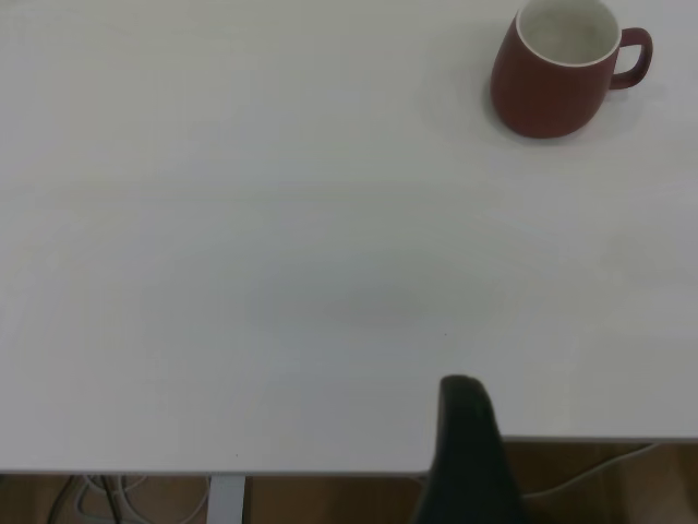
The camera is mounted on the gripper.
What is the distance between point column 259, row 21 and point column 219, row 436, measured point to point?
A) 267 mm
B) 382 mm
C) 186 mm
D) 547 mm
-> B
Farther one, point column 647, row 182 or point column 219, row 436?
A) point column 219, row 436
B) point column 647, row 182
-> B
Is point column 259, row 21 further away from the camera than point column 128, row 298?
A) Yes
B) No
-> A
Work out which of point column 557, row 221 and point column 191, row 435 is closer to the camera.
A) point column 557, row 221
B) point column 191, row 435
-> B
